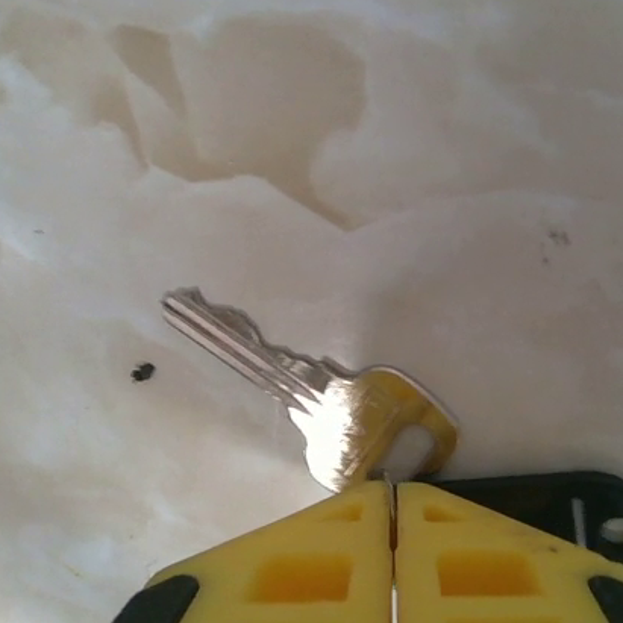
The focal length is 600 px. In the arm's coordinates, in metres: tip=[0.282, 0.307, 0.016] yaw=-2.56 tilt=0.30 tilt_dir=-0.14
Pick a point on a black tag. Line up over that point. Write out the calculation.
Black tag: at (576, 507)
Spot straight below the gripper: (407, 485)
Offset right in the picture ≈ 0.028 m
Offset up in the picture ≈ 0.001 m
Picture right, in the arm's axes = (cos(yaw), sin(yaw)) = (cos(-2.56), sin(-2.56)) = (-0.836, -0.549)
Picture up, in the arm's axes = (-sin(yaw), cos(yaw)) = (0.549, -0.836)
Move = offset right · picture right + offset up · picture up = 0.028 · (-0.836, -0.549) + 0.001 · (0.549, -0.836) = (-0.023, -0.016) m
Target = tip + move = (0.282, 0.307) + (-0.023, -0.016) = (0.259, 0.291) m
Length of the move = √((-0.023)² + (-0.016)²) = 0.028 m
Already lined up (within 0.02 m)? 0.028 ≥ 0.02, so no
